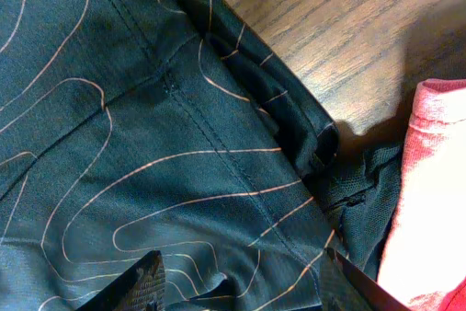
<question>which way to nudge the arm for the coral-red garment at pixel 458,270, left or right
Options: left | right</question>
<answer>right</answer>
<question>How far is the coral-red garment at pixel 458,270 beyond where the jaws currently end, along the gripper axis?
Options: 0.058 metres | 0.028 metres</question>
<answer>0.058 metres</answer>
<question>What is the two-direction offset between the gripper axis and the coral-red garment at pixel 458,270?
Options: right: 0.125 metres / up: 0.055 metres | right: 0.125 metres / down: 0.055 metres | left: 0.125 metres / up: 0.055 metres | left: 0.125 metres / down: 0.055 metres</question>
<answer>right: 0.125 metres / down: 0.055 metres</answer>
